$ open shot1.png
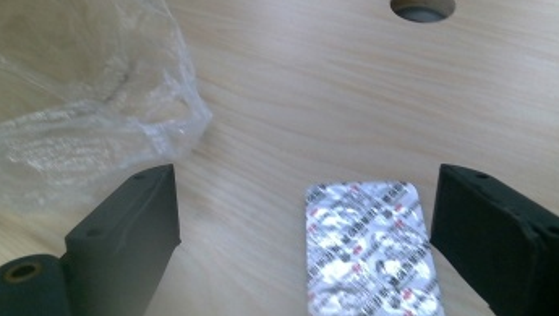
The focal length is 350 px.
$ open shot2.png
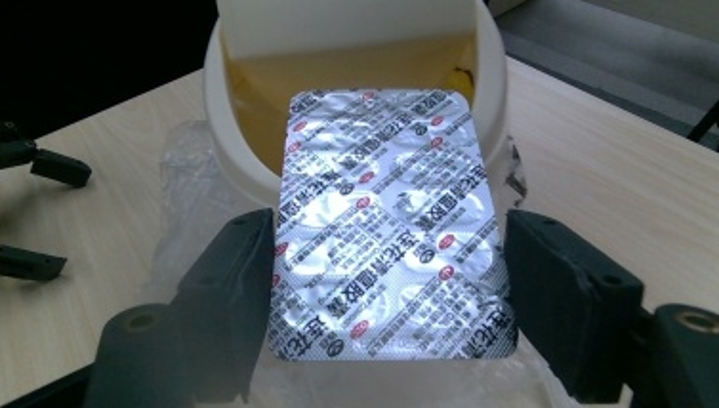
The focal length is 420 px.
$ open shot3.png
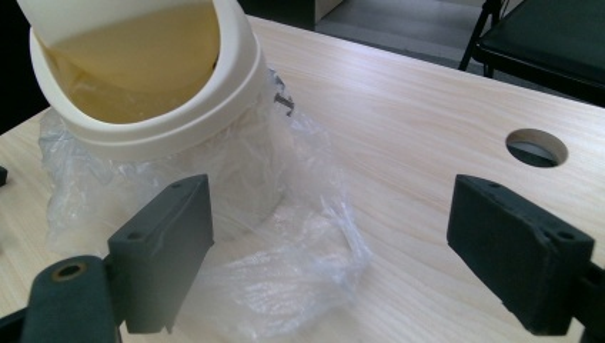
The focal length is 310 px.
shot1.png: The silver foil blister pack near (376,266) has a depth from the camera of 15.7 centimeters.
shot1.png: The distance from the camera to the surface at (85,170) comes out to 16.2 centimeters.
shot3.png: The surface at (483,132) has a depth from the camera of 30.8 centimeters.
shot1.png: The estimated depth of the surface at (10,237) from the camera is 19.8 centimeters.
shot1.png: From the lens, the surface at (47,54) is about 20.1 centimeters away.
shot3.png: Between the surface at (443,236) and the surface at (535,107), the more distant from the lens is the surface at (535,107).
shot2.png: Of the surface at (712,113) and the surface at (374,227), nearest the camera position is the surface at (374,227).
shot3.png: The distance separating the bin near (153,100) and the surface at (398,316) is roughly 23.9 centimeters.
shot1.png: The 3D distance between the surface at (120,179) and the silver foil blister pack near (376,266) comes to 12.6 centimeters.
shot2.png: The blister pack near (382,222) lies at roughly 9.2 centimeters from the camera.
